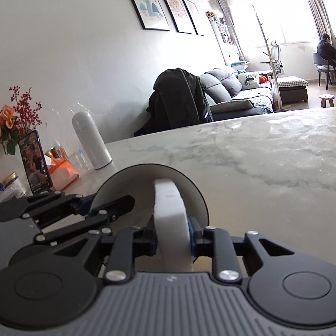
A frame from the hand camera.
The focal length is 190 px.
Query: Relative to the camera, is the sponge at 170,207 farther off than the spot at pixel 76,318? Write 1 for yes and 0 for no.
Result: 1
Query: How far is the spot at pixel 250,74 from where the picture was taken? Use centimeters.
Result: I'd say 281.5 centimeters.
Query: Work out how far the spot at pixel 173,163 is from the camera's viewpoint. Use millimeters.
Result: 423 millimeters.
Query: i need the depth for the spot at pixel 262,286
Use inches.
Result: Close to 1.8 inches.
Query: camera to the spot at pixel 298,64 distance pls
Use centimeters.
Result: Approximately 320.8 centimeters.
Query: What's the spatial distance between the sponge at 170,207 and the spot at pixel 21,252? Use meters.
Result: approx 0.121 meters
